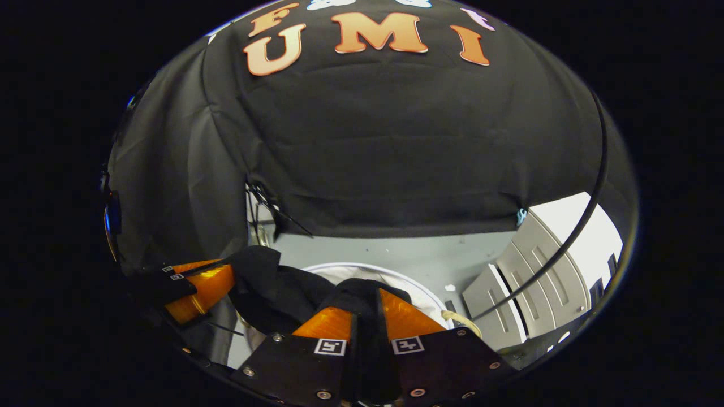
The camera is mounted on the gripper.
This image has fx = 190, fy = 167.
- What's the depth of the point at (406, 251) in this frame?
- approximately 1038 mm
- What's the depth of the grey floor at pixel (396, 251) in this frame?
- approximately 1044 mm
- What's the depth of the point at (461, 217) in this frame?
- approximately 1044 mm
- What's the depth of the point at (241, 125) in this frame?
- approximately 673 mm
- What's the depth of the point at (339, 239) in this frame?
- approximately 1157 mm
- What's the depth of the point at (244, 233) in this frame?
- approximately 884 mm
